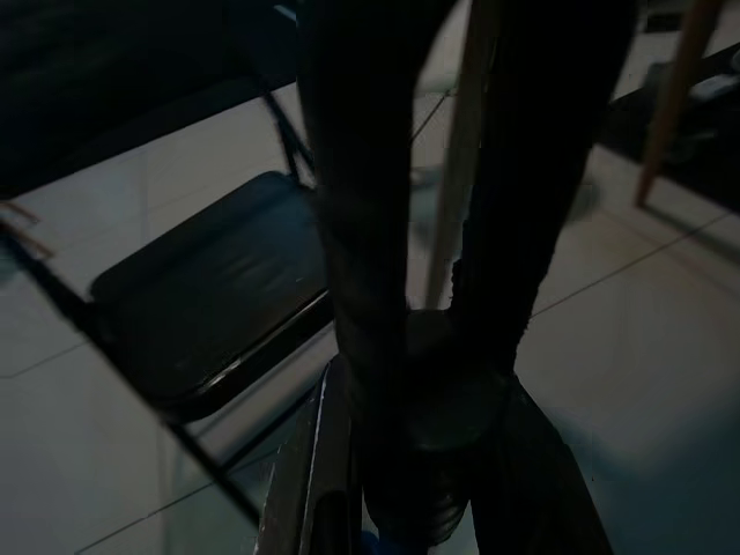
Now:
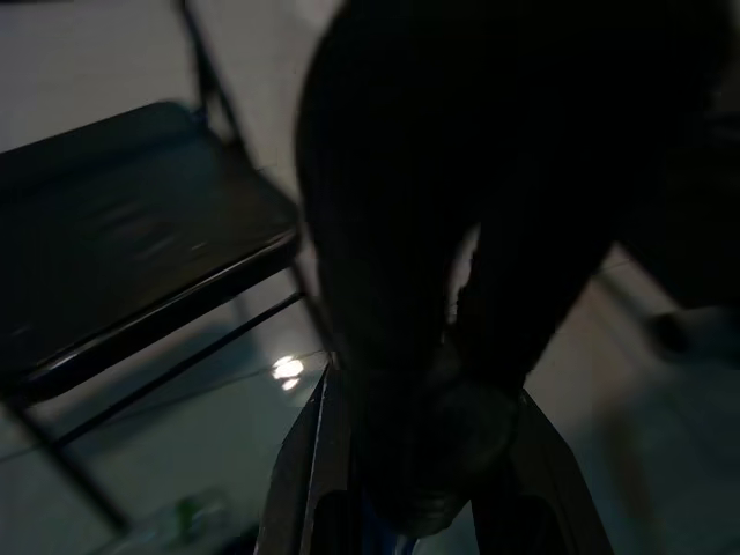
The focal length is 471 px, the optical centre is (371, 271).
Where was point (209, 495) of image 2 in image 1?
hidden
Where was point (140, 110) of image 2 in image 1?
[245, 181]
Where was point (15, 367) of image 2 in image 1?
[182, 390]
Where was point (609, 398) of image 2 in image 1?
out of view
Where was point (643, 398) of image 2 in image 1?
out of view
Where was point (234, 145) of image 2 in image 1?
hidden
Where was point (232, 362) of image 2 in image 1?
hidden
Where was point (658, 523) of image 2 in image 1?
out of view
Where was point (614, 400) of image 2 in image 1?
out of view
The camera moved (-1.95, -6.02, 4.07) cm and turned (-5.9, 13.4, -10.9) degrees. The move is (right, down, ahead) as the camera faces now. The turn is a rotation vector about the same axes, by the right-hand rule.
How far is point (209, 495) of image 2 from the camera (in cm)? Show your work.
Same point in image 1: hidden, so can't triangulate
Depth ≈ 71.6 cm
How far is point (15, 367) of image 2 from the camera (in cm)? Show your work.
Same point in image 1: (182, 390)
Lens distortion: small
With the camera's turn undone = (182, 390) rotated by (5.9, -13.4, 10.9) degrees = (26, 299)
Parallax in y = 299 − 367 = -68 px
Pixels from centre = 299 − 271 = 28 px
Depth = (focal length × move down − pixels from centre × move ahead) ÷ parallax = (471 × (-6.02) − 28 × 4.07) ÷ (-68) = (-2835.42 − 113.96) ÷ (-68) = -2949.38 ÷ (-68) = 43.4 cm
